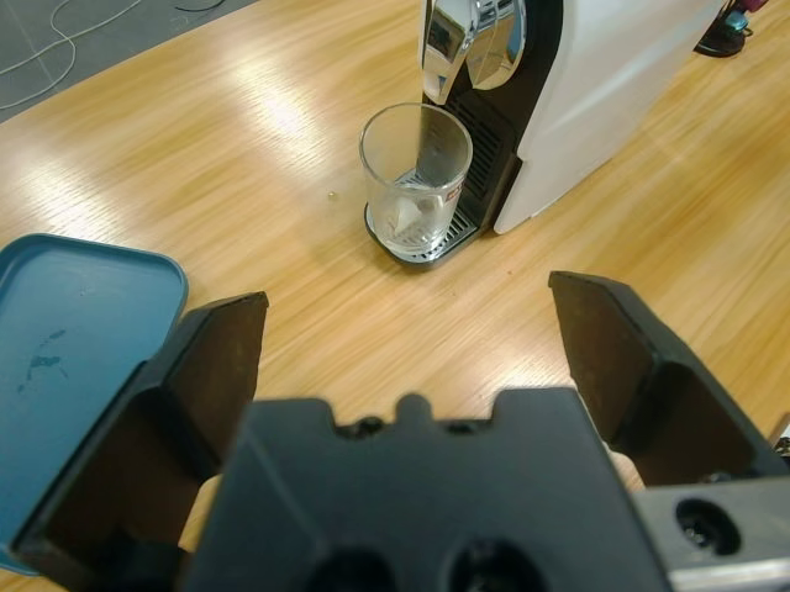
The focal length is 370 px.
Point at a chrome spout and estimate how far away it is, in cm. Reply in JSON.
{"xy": [475, 37], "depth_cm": 17.3}
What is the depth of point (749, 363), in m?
0.311
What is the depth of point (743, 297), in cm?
33.2
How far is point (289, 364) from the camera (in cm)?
29.3
